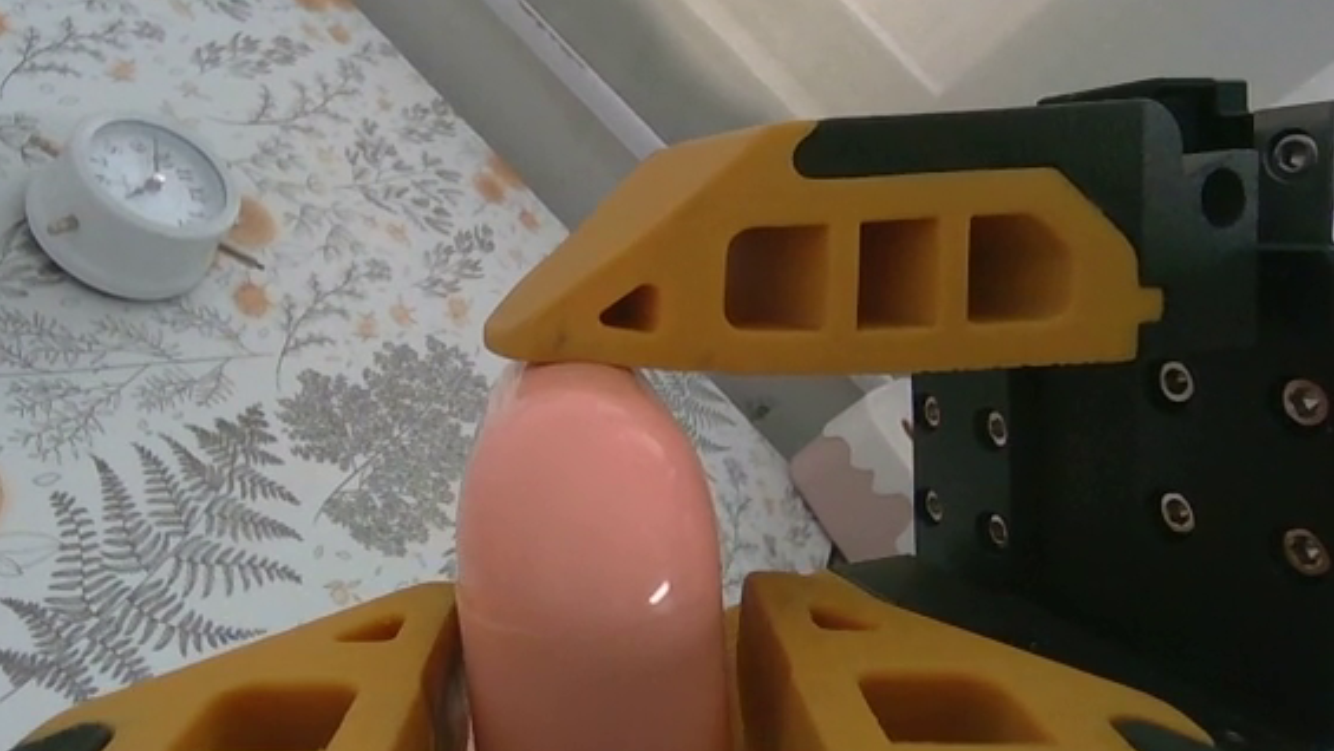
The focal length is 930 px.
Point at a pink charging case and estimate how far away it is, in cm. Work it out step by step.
Pixel: (593, 513)
Endpoints: (460, 614), (721, 598)
Apparent span = √((721 - 460)² + (614 - 598)²) = 261 px
Physical span ≈ 2.0 cm
Distance from the camera = focal length · physical span / apparent span = 930 · 2.0 / 261 = 7.1 cm
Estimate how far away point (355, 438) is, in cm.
47.4
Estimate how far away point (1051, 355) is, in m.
0.090
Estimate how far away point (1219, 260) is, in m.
0.094
